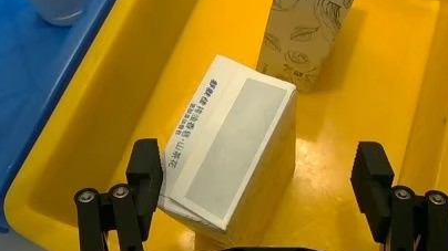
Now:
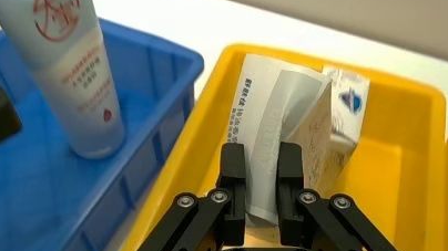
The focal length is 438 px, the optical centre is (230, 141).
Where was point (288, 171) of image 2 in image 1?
moved
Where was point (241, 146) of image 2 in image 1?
moved
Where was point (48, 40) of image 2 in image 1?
out of view
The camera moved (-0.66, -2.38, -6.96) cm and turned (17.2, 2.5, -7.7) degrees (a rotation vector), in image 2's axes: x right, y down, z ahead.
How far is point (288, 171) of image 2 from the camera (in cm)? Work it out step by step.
Same point in image 1: it moved, so can't triangulate
Depth: about 17.0 cm
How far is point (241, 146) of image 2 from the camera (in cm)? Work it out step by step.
Same point in image 1: it moved, so can't triangulate
Depth: about 18.0 cm
